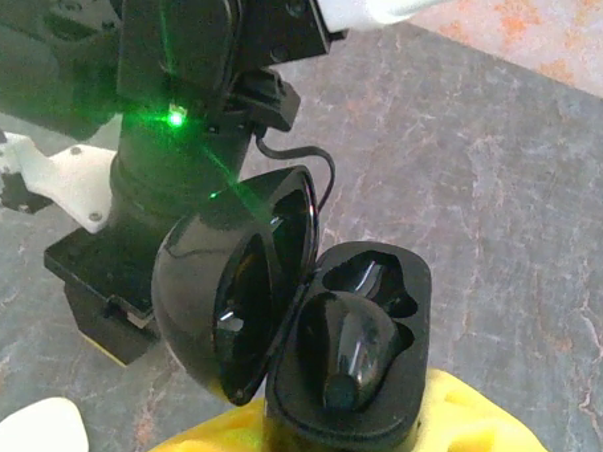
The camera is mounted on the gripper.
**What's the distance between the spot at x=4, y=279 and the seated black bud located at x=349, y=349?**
15.2 inches

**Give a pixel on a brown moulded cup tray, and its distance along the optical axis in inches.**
I can't find the brown moulded cup tray in this picture.

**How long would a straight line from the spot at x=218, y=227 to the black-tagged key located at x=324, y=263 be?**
I can't find the black-tagged key in this picture.

